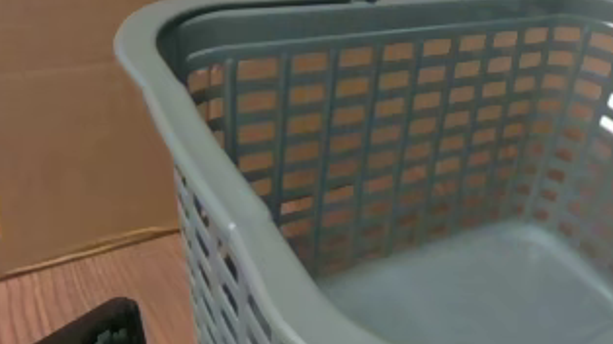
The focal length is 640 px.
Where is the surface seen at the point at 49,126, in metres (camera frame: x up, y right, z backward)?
(0.036, -0.187, -0.498)

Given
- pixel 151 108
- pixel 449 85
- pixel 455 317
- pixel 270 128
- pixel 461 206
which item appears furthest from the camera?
pixel 461 206

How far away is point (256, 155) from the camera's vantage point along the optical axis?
0.43 m

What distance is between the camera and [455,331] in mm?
508

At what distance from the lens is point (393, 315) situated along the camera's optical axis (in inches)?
20.31

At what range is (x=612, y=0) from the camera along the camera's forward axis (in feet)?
1.63

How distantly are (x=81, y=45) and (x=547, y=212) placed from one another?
436 millimetres

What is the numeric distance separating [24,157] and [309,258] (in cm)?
22.5

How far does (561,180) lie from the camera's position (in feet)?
1.91

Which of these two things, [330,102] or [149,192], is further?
[149,192]

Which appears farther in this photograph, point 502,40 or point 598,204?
point 598,204

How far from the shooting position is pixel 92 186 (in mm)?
545

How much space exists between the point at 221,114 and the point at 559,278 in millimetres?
352

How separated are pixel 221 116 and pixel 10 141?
0.18 metres

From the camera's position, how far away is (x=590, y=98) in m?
0.53

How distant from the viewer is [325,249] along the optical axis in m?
0.52

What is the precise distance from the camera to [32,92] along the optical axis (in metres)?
0.48

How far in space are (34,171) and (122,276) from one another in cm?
11.6

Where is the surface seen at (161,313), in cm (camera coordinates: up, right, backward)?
(-11.1, -11.3, -53.9)

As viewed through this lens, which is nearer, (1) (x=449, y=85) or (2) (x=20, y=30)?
(2) (x=20, y=30)

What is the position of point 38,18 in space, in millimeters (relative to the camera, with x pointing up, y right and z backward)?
(105, -180, -449)

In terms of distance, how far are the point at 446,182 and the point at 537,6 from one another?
0.17 meters

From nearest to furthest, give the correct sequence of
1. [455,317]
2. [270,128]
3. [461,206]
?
1. [270,128]
2. [455,317]
3. [461,206]
